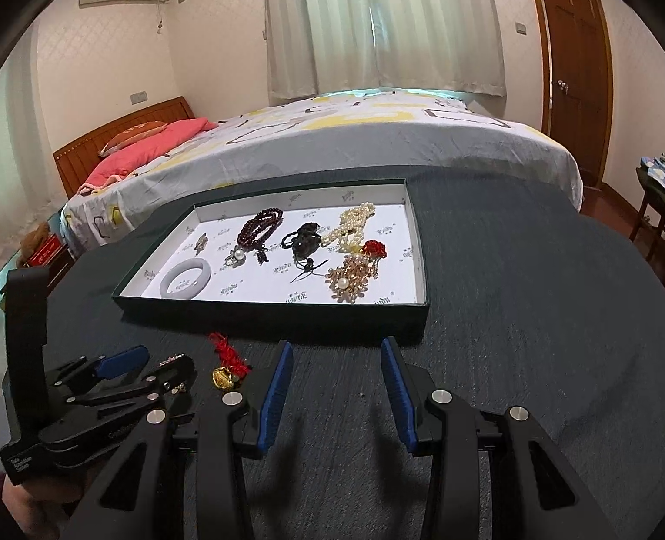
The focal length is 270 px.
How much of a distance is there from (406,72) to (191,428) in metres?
1.93

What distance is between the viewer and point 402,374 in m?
0.09

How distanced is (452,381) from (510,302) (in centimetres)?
9.4

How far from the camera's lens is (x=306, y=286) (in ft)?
0.79

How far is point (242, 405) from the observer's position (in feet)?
0.24

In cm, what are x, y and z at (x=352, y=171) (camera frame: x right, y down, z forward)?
(3.8, -18.5, 47.9)

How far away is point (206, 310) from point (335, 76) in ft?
6.07

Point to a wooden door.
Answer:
(577,77)

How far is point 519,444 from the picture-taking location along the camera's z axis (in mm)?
48

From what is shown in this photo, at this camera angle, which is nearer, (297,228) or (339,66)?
(297,228)

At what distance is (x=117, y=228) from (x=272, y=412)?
106.1 cm

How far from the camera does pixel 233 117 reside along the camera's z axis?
1.80 meters

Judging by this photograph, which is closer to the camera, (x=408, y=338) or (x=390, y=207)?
(x=408, y=338)

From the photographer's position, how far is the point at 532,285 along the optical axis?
0.20 m

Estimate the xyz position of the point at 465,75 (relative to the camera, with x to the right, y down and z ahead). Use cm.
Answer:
(86.3, -130.1, 124.8)

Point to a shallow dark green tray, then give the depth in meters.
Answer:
(272, 313), 0.186 meters

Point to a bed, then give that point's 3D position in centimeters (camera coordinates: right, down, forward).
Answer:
(377, 129), at (8.7, -27.8, 46.9)

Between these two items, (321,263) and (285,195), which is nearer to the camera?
(321,263)

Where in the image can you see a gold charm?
(223, 372)

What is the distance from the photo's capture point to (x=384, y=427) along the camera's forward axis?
0.448 feet

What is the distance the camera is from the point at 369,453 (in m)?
0.12
